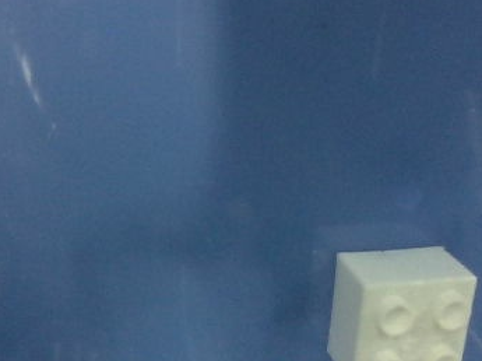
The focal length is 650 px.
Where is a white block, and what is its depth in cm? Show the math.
Location: (403, 304)
Edge pixels: (331, 323), (470, 314)
Size in pixels = √((470 − 331)² + (323 − 314)²) = 139 px
Real size ≈ 3.7 cm
Distance = focal length × real size ÷ size in pixels = 650 × 3.7 ÷ 139 = 17.3 cm
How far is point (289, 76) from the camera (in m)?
0.162
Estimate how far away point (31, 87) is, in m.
0.149
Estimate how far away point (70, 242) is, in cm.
16.3
